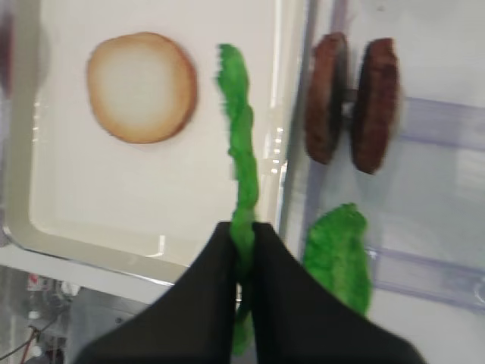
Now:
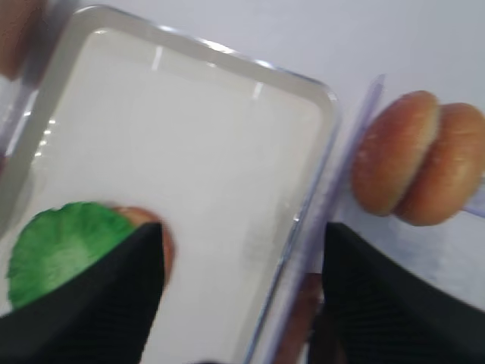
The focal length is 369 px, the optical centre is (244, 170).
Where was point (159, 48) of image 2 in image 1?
out of view
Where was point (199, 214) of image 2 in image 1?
[230, 19]
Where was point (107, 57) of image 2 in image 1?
out of view
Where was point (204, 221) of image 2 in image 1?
[237, 26]
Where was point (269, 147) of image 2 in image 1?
out of view
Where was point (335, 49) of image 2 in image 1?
out of view
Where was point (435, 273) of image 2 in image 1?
out of view
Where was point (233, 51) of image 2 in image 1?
out of view
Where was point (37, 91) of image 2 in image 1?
out of view
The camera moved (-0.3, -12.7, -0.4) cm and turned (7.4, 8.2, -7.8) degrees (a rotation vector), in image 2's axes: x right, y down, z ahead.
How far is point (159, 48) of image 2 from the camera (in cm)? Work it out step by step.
In image 1: out of view, so can't triangulate
Estimated depth ≈ 33.1 cm
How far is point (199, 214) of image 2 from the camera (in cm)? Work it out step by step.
In image 1: (230, 19)
Lens distortion: small
Without the rotation = (230, 19) rotated by (-7.4, -8.2, 7.8) degrees = (195, 67)
Shift in y = 67 − 214 = -147 px
Pixels from centre = 67 − 170 = -103 px
Depth = (focal length × move down − pixels from centre × move ahead) ÷ shift = (369 × (-12.7) − (-103) × (-0.4)) ÷ (-147) = (-4686.3 − 41.2) ÷ (-147) = -4727.5 ÷ (-147) = 32.2 cm
